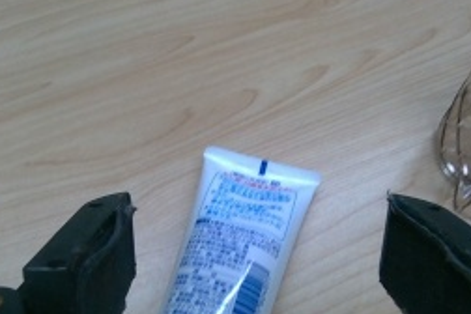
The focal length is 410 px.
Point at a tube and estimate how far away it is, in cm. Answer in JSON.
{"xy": [230, 285], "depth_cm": 15.8}
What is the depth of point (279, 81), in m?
0.25
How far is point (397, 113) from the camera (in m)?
0.24
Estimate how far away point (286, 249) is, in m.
0.18
